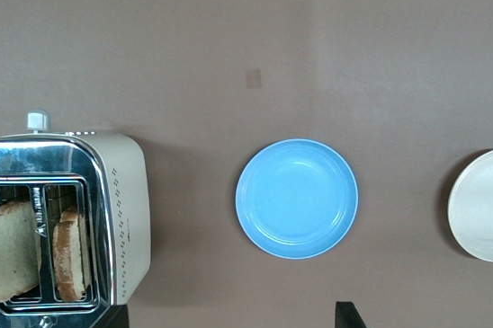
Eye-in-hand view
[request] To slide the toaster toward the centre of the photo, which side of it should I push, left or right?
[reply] left
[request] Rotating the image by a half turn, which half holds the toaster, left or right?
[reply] right
